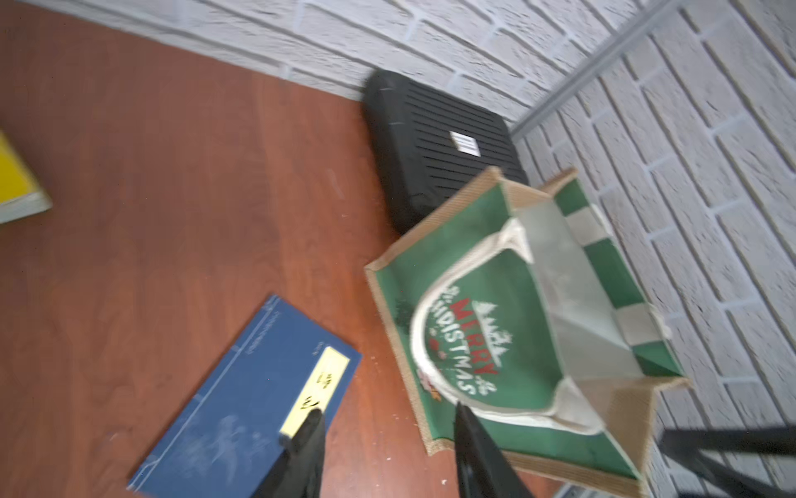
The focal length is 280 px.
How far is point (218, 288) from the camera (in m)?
0.305
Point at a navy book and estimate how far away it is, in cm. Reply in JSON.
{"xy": [286, 369], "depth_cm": 31.0}
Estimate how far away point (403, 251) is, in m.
0.353
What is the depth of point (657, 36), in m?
0.505
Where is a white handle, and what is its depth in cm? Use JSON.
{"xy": [568, 416], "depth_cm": 21.4}
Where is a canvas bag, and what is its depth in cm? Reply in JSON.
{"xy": [526, 330], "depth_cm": 24.2}
